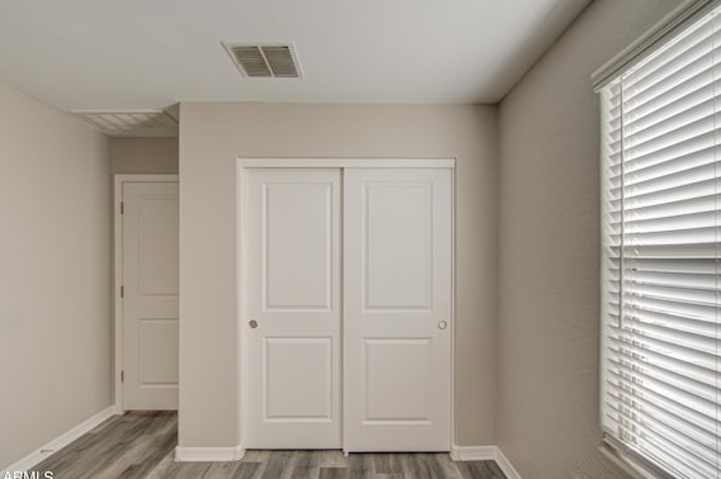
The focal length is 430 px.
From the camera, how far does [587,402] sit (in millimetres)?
1804

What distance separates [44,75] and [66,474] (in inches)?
99.9

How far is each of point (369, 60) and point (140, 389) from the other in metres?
3.46

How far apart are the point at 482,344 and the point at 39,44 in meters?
3.16

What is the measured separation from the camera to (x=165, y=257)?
154 inches

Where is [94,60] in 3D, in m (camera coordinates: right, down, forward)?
(-1.47, -0.99, 2.39)

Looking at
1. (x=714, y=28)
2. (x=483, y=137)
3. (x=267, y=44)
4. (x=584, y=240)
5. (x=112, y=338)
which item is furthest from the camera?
(x=112, y=338)

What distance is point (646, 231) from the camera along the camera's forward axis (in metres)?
1.45

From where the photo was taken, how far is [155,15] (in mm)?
1923

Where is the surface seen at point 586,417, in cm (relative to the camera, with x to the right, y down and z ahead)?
(96, 76, 182)

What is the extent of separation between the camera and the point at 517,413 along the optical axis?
104 inches

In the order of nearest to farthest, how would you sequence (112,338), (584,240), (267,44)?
(584,240)
(267,44)
(112,338)

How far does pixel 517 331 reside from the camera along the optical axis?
104 inches

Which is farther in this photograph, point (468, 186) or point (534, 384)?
point (468, 186)

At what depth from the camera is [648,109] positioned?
1433mm

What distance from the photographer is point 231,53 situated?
2.29 m

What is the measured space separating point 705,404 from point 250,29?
89.0 inches

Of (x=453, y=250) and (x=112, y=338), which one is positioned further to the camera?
(x=112, y=338)

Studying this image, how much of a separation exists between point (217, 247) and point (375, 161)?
1285 mm

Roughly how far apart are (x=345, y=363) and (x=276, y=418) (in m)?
0.65

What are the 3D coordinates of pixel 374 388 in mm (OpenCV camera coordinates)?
(103, 1075, 3116)

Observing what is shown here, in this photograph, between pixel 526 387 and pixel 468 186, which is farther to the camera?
pixel 468 186

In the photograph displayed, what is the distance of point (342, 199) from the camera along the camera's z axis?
3.14m
